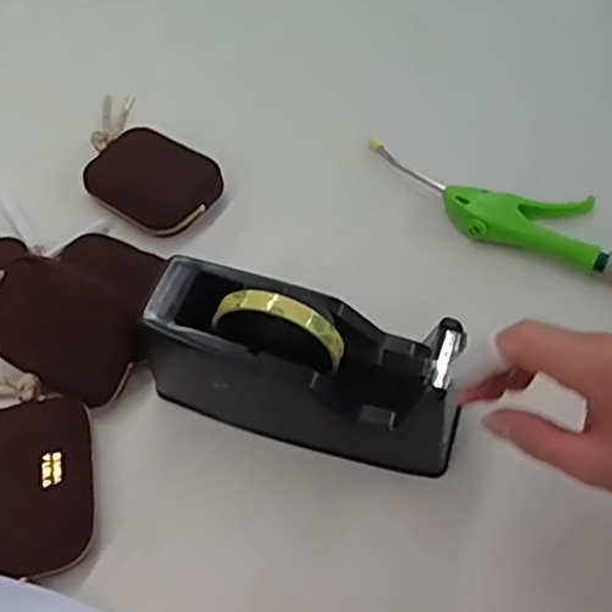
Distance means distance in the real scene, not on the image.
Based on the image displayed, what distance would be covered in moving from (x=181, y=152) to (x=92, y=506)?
0.978ft

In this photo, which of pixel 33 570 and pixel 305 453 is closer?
pixel 33 570

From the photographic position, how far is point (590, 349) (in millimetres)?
325

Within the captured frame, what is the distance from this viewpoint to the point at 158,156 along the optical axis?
23.74 inches

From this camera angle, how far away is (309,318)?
41.5 cm

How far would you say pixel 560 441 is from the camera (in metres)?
0.335

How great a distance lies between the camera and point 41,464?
45.4 cm

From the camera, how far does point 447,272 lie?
1.864 feet

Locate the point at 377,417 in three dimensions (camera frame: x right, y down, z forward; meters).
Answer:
(0.043, 0.067, 0.434)

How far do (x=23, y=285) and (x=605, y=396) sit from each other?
0.384 metres

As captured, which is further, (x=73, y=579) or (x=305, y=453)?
(x=305, y=453)

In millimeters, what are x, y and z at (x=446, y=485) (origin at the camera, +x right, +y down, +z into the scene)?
(88, 112, 452)

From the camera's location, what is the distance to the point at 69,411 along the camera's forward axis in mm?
479

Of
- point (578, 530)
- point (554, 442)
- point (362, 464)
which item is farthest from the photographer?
point (362, 464)

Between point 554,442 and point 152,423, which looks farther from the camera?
point 152,423

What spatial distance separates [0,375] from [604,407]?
40.7cm

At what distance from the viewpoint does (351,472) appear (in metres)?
0.467

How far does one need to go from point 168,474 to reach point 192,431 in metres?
0.033

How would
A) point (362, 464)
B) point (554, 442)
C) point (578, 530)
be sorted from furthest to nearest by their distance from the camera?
point (362, 464)
point (578, 530)
point (554, 442)

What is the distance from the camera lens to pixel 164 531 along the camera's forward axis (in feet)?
1.475

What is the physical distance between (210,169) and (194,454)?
0.793 ft

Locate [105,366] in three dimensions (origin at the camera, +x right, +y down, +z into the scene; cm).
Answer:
(-13.8, 4.1, 49.1)

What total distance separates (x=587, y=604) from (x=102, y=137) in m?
0.512
